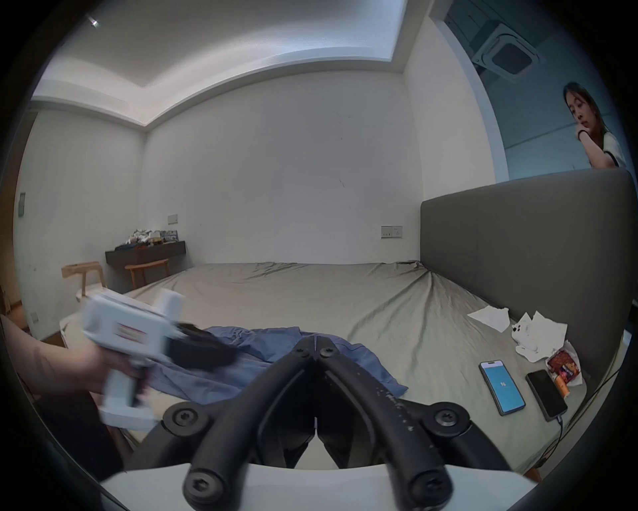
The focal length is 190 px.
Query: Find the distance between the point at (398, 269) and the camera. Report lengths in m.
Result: 1.256 meters
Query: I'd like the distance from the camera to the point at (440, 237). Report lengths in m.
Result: 1.062 meters
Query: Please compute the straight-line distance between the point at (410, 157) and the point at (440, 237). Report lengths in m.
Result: 0.742 meters
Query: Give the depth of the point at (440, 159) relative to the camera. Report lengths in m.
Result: 1.019 meters
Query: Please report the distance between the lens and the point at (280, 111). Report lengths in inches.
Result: 53.0 inches
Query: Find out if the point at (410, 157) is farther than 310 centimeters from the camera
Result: no
